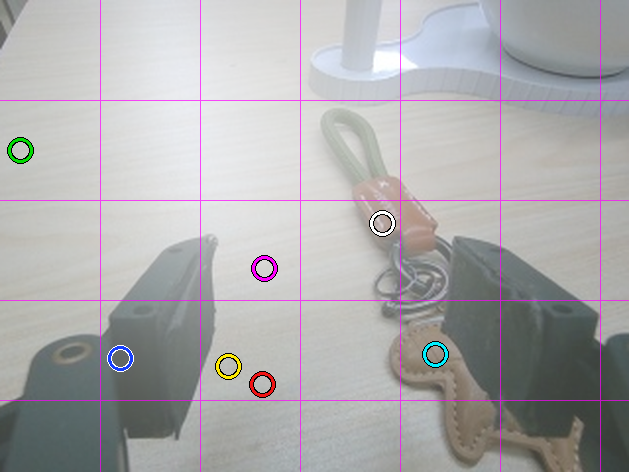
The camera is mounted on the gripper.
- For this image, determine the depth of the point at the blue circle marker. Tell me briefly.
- Around 6.7 cm.
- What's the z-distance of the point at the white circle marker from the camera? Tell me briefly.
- It's 16.5 cm away.
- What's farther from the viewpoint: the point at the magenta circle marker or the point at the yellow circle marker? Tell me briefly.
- It would be the point at the magenta circle marker.
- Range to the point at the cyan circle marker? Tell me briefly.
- The camera is 12.9 cm from the point at the cyan circle marker.
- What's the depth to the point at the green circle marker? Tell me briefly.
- Maybe 20.3 cm.
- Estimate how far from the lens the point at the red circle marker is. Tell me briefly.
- I'd say 12.5 cm.
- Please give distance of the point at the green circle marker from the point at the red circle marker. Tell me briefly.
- Somewhere around 17.4 cm.
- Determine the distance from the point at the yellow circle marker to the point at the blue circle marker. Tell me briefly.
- Around 6.5 cm, point to point.
